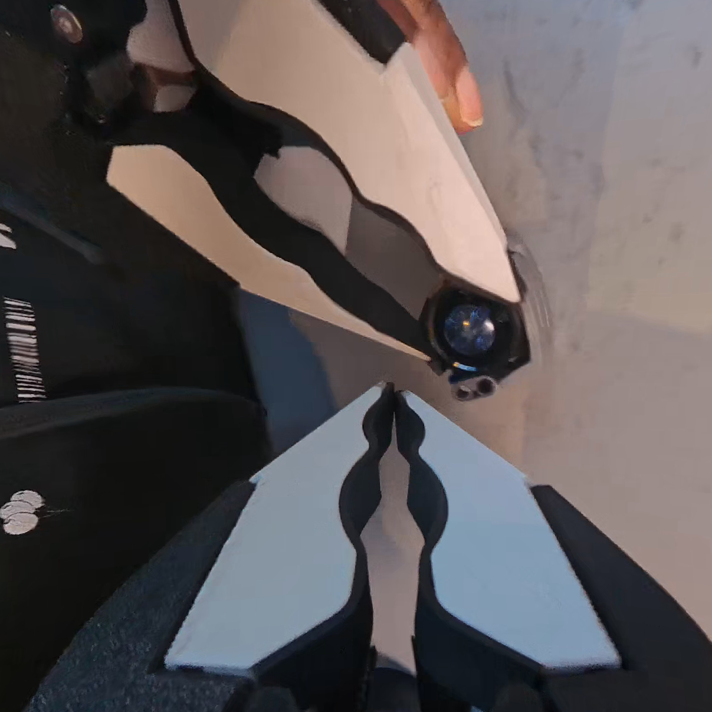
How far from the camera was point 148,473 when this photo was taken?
0.791 feet

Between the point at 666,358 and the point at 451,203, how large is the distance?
0.079 m

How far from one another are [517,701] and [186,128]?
14.1 cm

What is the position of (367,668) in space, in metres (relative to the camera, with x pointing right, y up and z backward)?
(0.007, -0.178, -0.243)

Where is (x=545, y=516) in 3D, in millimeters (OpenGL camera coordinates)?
(35, -30, -81)

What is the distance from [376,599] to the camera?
0.240 metres

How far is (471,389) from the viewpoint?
151 millimetres

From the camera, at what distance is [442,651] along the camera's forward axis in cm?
6.5

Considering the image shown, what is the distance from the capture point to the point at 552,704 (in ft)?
0.166

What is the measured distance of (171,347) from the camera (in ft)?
0.896

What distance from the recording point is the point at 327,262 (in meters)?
0.147

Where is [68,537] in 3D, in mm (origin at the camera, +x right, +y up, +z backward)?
(-127, -82, -212)

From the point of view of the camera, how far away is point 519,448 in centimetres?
17.1

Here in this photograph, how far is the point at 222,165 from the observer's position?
13.7 centimetres
